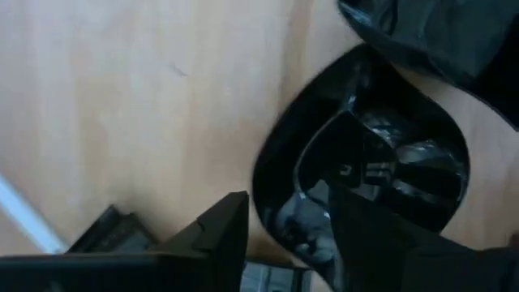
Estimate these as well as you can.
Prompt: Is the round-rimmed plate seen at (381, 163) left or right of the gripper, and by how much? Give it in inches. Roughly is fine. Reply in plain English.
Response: Relative to the jaws, the side-to-side position of the round-rimmed plate seen at (381, 163) is 2 in to the right.

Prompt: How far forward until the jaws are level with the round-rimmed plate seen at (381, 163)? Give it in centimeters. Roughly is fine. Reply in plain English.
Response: The remaining forward travel before the fingers are even with the round-rimmed plate seen at (381, 163) is 2 cm.

